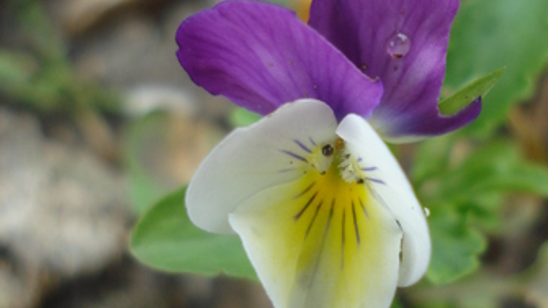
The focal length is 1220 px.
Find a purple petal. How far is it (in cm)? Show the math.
Location: (270, 59)
Opposite edges: (177, 31), (381, 94)
Apparent span = sqrt((381 - 177)^2 + (94 - 31)^2) = 214 px
Real span: about 1.2 cm
Distance from the camera = focal length * real span / apparent span = 1220 * 1.2 / 214 = 6.8 cm
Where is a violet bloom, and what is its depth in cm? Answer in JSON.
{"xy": [327, 136], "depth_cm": 7.3}
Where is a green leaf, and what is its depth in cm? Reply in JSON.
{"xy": [507, 33], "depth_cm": 9.2}
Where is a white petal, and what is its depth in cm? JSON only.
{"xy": [323, 258], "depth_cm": 7.4}
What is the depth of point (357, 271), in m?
0.073
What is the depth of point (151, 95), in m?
0.134
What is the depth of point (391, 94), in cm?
7.2
